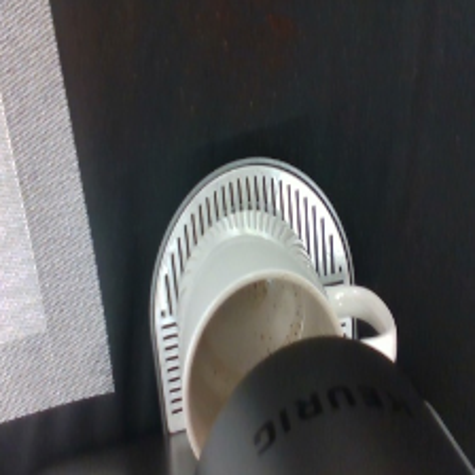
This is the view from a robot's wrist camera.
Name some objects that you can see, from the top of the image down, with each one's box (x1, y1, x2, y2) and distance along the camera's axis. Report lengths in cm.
- gray woven placemat: [0, 0, 112, 422], 39.0 cm
- white ceramic mug: [178, 212, 397, 456], 36.8 cm

